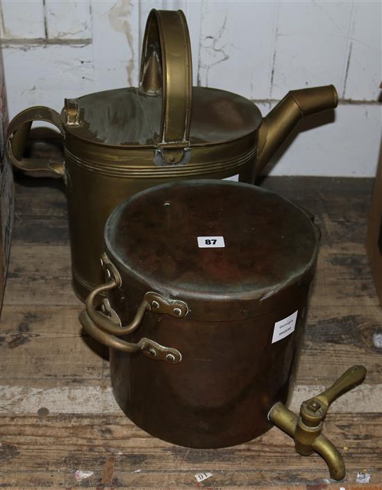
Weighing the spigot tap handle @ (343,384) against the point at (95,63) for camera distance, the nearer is the spigot tap handle @ (343,384).
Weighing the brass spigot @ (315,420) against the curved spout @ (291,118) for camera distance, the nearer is the brass spigot.
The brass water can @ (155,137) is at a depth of five feet.
